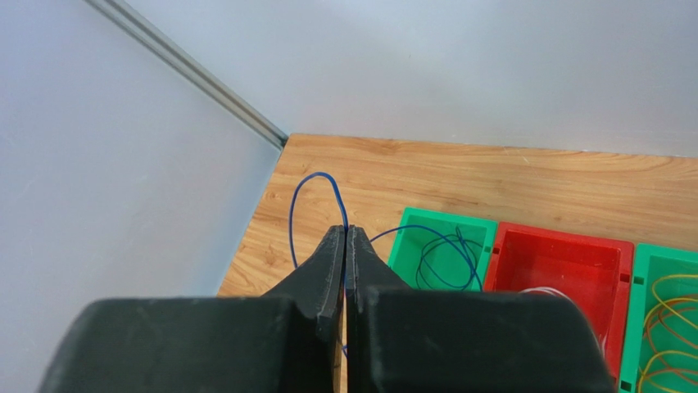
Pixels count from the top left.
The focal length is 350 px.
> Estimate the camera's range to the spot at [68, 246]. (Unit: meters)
0.567 meters.
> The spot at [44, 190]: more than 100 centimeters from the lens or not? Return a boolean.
False
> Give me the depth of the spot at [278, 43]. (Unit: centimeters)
49.3 centimeters.
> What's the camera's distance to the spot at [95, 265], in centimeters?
59.9 centimeters.
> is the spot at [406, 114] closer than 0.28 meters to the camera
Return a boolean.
False
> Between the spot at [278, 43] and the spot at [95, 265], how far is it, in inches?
19.1 inches.
